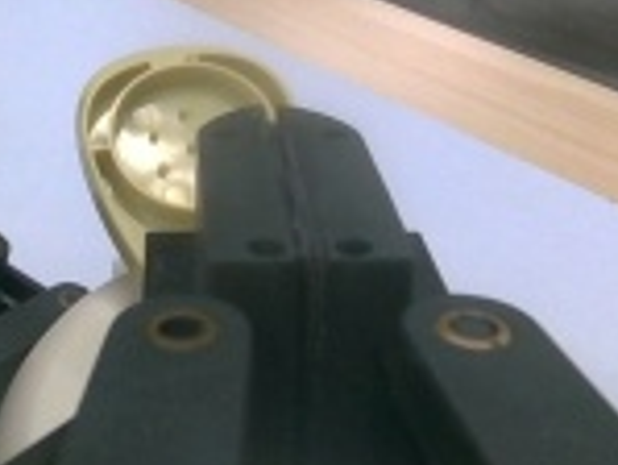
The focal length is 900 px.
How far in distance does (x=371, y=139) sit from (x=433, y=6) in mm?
1423

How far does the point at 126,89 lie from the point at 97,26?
0.282 m

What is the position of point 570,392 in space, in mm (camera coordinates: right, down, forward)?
(18, 11, 68)

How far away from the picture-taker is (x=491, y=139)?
40.1 cm

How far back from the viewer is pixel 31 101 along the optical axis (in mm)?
358

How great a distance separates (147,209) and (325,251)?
47mm

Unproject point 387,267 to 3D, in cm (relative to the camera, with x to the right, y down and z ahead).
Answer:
(0.7, 0.3, 8.3)

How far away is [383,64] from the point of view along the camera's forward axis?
17.19 inches

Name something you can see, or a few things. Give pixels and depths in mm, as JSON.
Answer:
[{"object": "pale yellow flip lid", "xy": [172, 130], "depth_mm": 136}]

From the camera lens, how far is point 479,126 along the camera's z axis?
0.407 meters

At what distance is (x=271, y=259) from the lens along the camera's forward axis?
0.269 ft

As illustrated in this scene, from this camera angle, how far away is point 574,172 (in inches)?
15.26

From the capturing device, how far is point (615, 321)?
298 millimetres

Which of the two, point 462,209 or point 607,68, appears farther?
point 607,68

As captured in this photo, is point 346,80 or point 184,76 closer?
point 184,76

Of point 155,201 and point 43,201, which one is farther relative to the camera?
point 43,201

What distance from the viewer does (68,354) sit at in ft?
0.365

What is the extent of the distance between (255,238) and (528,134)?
0.336 meters
